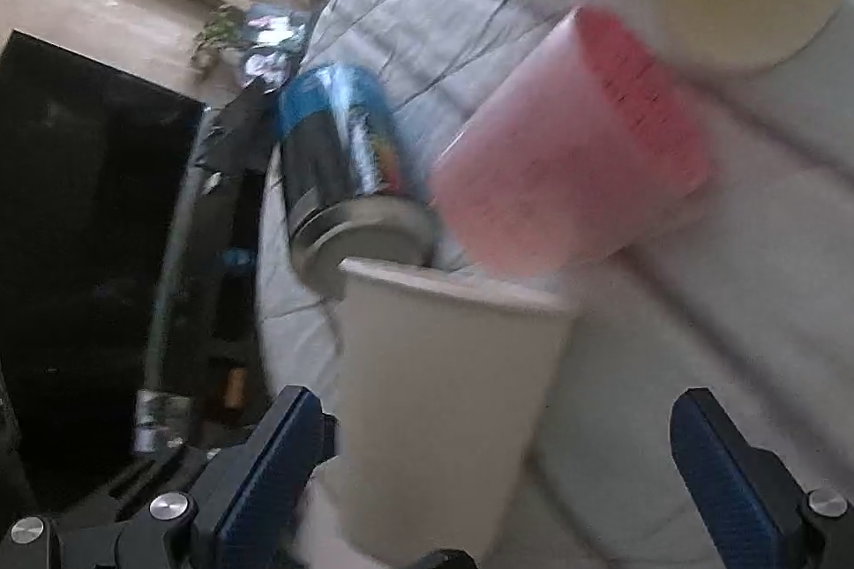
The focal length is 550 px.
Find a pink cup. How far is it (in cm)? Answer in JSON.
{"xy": [584, 150], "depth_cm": 12.7}
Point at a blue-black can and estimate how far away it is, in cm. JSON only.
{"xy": [349, 190], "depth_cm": 20.3}
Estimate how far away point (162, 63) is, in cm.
168.7
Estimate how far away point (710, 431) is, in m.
0.093
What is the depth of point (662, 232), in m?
0.162
